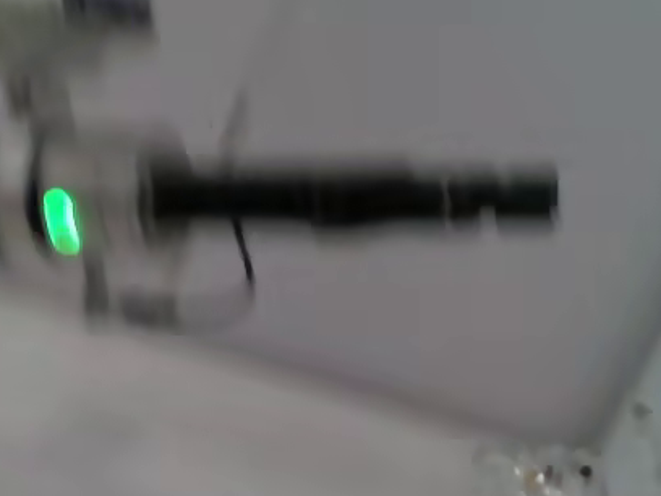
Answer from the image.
Q: Where along the depth axis is the surface at (277,389), counting from the camera? (in centimetres)
A: Approx. 73 cm
Q: Say the depth of the surface at (331,141). (in centimetres)
A: Approx. 69 cm
Q: depth from camera for the surface at (47,407)
(in centimetres)
A: Approx. 59 cm
Q: Roughly how far is the surface at (366,127) from the surface at (47,407) in the actual scene? (in centimetres)
A: Approx. 28 cm
